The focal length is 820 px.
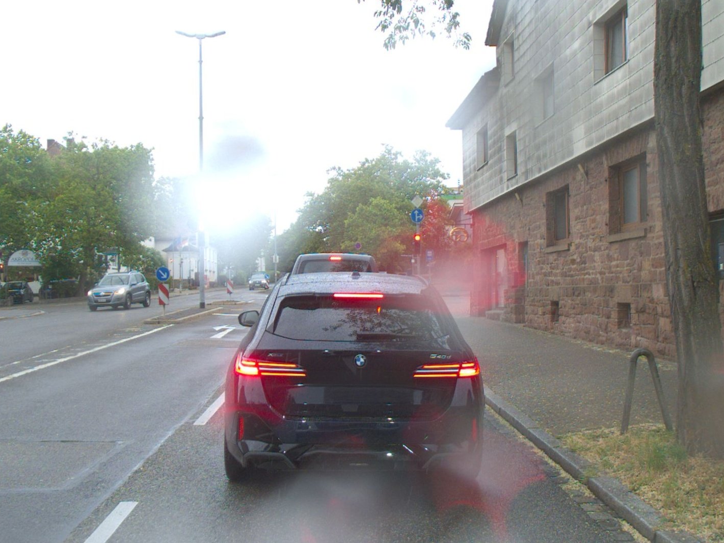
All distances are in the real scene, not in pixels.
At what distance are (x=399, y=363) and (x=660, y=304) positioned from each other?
889 cm

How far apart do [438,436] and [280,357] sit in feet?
3.67

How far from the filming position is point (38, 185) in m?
55.4

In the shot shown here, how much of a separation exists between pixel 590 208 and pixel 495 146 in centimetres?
702

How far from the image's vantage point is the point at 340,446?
5.23 meters

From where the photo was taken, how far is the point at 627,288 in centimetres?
1418

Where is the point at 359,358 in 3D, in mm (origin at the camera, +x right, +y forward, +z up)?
(-15, 5276, -531)

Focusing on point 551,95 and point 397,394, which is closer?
point 397,394

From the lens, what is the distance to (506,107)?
70.5ft

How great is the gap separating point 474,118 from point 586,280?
33.3 ft

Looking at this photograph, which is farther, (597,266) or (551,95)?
(551,95)

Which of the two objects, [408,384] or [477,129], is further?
[477,129]

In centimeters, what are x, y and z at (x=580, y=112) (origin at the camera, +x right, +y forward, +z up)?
(426, 1606, 295)

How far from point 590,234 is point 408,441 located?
1200cm

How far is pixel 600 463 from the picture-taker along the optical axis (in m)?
6.18

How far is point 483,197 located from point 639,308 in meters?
11.4

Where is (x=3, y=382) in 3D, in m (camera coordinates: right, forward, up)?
(-4.91, 11.25, -1.45)

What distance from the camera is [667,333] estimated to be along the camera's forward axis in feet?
41.7

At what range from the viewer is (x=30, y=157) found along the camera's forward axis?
55826 millimetres

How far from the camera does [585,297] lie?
1634 centimetres

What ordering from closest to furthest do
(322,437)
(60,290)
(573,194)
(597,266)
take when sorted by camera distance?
(322,437)
(597,266)
(573,194)
(60,290)

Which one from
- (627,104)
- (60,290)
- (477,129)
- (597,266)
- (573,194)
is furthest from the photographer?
(60,290)

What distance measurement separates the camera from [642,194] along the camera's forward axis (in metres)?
14.3
